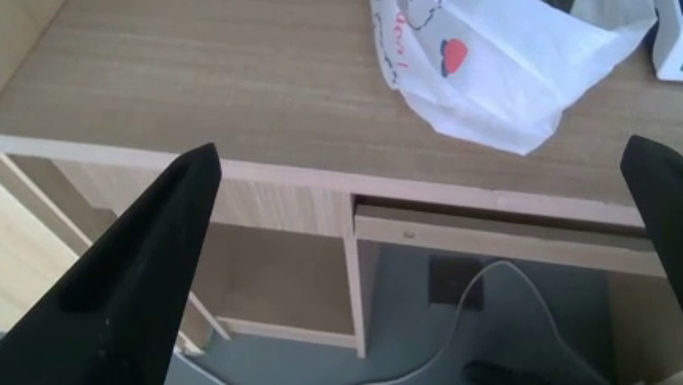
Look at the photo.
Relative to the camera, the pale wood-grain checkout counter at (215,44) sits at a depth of 48.7 cm.
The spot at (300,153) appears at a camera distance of 41.6 cm.
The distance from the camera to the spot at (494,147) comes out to 41.5 cm.
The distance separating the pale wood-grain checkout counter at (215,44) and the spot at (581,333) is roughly 87.1 cm.
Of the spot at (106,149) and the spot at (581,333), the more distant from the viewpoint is the spot at (581,333).
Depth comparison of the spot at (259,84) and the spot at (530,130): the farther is the spot at (259,84).
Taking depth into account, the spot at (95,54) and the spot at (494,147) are 36.7 cm apart.
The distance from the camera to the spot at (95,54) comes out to 48.6 cm.
